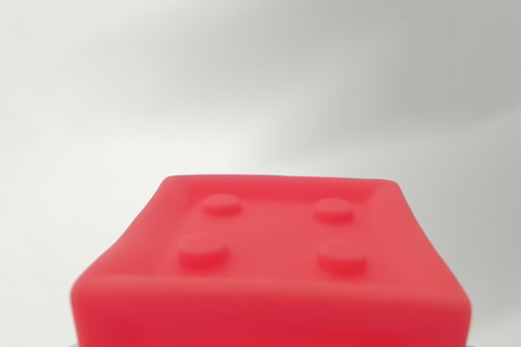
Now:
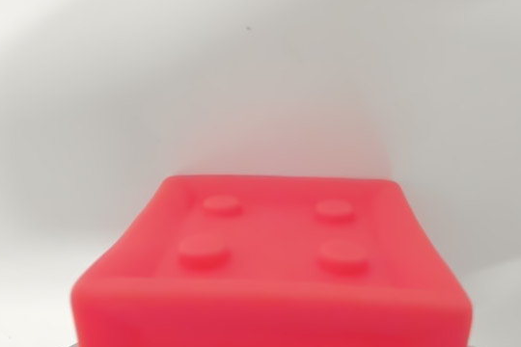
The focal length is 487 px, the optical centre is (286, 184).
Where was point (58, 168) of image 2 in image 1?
out of view
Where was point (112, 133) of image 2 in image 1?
[5, 31]
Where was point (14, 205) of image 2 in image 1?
out of view
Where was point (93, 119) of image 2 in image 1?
out of view
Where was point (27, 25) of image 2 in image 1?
out of view
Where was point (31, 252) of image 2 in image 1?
out of view
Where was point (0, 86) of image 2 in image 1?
out of view
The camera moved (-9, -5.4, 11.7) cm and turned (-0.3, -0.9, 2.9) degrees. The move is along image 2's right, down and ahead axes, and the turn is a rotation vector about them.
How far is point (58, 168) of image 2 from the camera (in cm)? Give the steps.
Same point in image 1: out of view, so can't triangulate
Estimated depth ≈ 11.3 cm
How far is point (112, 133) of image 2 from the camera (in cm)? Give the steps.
Same point in image 1: (5, 31)
Lens distortion: small
With the camera's turn undone = (5, 31) rotated by (0.3, 0.9, -2.9) degrees = (7, 44)
Disparity in x = 7 - 112 = -105 px
Pixels from centre = 7 - 286 = -279 px
Depth = (focal length · move right - pixels from centre · move ahead) / disparity = (487 · (-9) - (-279) · 11.7) / (-105) = (-4383 - (-3264.3)) / (-105) = -1118.7 / (-105) = 10.7 cm
